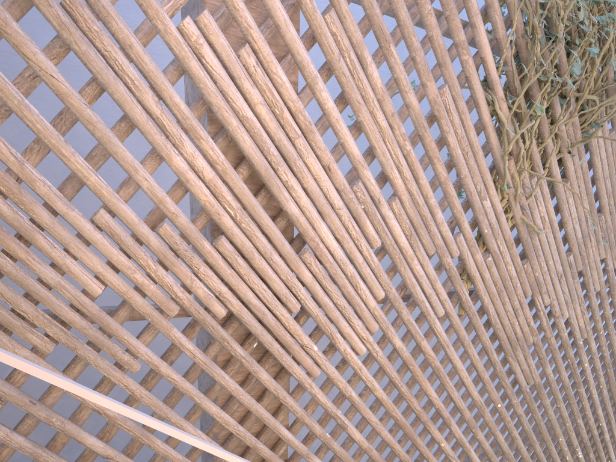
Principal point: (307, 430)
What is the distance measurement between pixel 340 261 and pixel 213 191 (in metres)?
0.41

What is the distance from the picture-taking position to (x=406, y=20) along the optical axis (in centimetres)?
125

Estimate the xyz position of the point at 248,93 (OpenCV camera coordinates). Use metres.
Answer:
(-0.13, -0.74, 1.08)

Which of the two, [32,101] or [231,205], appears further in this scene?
[32,101]

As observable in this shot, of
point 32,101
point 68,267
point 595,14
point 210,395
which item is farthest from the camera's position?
point 32,101

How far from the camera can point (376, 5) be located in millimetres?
1186

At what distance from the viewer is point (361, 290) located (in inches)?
57.3

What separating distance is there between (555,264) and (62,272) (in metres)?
1.83

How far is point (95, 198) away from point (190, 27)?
5.18 ft

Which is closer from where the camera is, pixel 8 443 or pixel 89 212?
pixel 8 443

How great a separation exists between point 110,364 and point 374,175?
8.12 feet

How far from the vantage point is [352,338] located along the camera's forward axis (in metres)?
1.49

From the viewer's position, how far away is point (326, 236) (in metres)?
1.32

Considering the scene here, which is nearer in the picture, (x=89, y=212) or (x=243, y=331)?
(x=243, y=331)

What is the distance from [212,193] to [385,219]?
0.54 meters

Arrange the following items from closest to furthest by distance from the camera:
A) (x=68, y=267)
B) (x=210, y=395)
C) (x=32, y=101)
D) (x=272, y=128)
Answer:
(x=68, y=267) < (x=272, y=128) < (x=210, y=395) < (x=32, y=101)

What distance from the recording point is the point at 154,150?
1.07 meters

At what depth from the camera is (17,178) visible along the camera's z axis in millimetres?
946

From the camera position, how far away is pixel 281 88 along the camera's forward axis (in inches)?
44.2

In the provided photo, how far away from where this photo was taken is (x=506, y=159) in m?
1.57

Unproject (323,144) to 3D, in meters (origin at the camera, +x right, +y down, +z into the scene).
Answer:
(0.04, -0.71, 1.23)

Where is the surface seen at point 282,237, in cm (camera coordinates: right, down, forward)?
(-6, -48, 125)

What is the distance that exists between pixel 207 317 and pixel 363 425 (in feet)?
2.43
